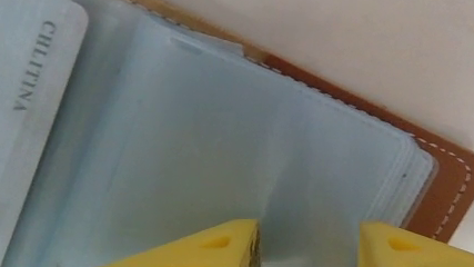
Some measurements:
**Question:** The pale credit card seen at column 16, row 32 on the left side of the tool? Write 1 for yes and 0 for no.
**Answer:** 1

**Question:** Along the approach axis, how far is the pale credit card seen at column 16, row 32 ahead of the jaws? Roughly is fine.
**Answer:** Roughly 6 mm ahead of the tips.

